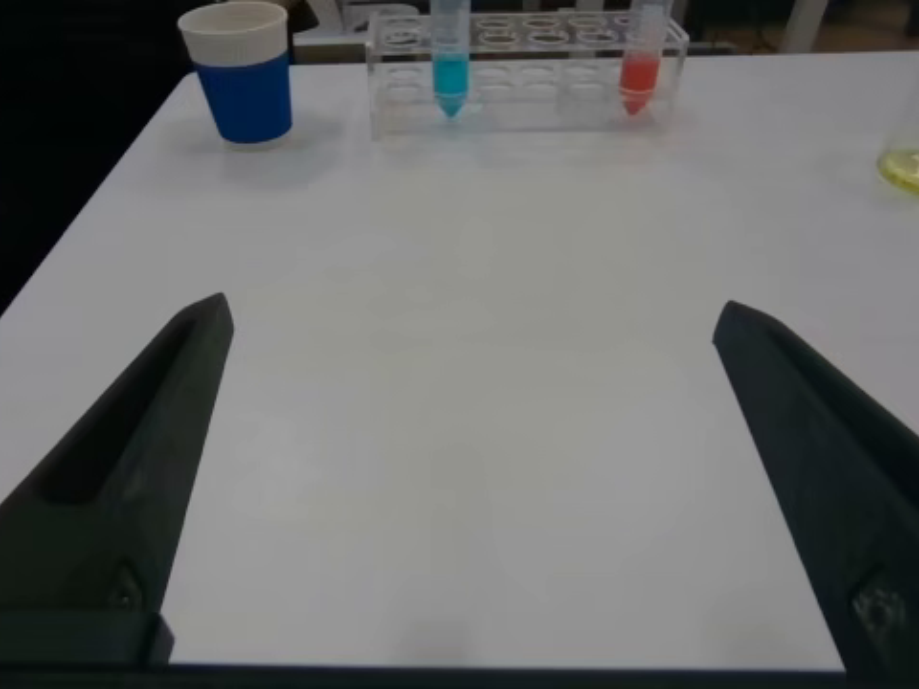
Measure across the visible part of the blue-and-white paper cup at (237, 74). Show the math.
True size ≈ 6.3 cm
Edge pixels: (200, 76), (288, 72)
Size in the image = √((288 − 200)² + (76 − 72)²) = 88 px
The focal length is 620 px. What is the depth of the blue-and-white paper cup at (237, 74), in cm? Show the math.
Distance = focal length × true size ÷ size in the image = 620 × 6.3 ÷ 88 = 44.4 cm
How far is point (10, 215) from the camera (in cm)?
72.2
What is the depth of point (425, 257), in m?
0.378
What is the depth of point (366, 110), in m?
0.533
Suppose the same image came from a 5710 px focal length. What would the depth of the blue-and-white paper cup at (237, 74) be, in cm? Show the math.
Distance = focal length × true size ÷ size in the image = 5710 × 6.3 ÷ 88 = 408.8 cm
